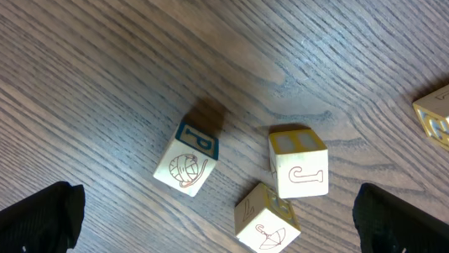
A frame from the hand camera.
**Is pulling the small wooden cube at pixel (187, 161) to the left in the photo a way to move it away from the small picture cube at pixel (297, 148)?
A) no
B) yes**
B

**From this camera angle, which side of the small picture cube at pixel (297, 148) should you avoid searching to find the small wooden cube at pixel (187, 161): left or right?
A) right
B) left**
A

